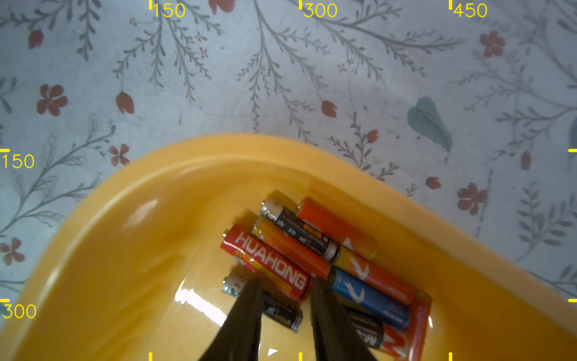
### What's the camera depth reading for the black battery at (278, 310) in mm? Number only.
98

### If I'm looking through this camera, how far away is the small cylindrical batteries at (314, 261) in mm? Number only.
97

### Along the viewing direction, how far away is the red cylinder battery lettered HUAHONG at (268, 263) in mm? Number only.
96

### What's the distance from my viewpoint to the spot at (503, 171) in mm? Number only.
115

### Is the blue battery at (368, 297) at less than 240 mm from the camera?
yes

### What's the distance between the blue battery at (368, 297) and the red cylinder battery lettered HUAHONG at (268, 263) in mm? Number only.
51

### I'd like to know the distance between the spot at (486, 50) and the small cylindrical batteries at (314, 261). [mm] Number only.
147

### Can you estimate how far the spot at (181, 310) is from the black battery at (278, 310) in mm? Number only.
54

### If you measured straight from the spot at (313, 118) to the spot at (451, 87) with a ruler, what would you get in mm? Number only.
81

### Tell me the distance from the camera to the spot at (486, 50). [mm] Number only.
115

